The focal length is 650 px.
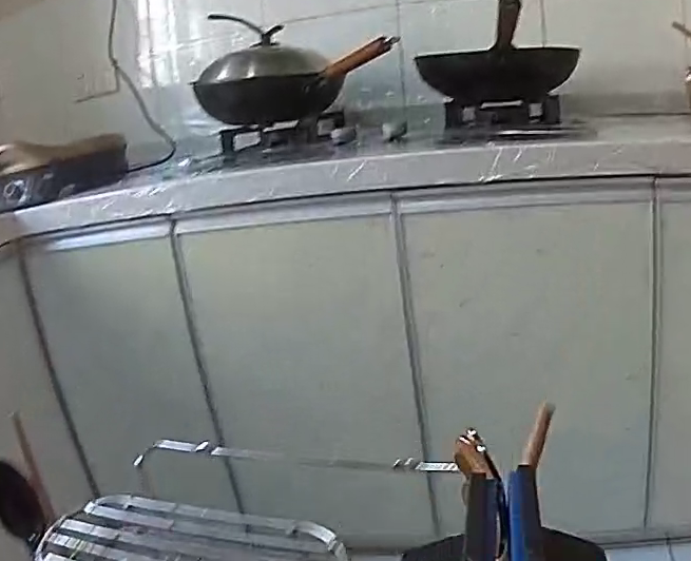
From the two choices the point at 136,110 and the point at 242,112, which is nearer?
the point at 242,112

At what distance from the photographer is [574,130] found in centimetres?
101.0

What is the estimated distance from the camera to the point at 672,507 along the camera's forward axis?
1031 mm

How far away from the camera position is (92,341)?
1.218 metres

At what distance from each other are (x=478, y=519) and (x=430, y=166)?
2.885 ft

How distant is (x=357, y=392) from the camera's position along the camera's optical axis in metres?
1.103

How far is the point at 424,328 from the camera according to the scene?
1.035 m

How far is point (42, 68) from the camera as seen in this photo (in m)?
1.698

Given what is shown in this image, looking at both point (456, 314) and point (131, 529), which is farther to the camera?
point (456, 314)

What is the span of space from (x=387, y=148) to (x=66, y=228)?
0.618 metres

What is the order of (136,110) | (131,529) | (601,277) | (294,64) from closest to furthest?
(131,529) → (601,277) → (294,64) → (136,110)

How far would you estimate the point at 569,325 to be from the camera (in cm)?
97.2

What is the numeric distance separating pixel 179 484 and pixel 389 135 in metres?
0.808

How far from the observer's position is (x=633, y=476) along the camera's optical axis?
1029 mm

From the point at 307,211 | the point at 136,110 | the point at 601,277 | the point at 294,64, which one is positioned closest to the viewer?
the point at 601,277

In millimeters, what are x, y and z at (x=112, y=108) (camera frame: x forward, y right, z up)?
(1672, -658, 469)

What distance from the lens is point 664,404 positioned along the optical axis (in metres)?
0.971

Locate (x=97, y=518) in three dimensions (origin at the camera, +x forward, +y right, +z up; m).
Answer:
(0.291, -0.128, -0.112)

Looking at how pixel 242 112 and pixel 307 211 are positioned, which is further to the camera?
pixel 242 112

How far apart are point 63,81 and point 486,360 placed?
142.9 centimetres

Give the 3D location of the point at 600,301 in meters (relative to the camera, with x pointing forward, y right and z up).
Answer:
(0.946, 0.391, -0.030)

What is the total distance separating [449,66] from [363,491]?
788mm

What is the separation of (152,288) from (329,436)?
414mm
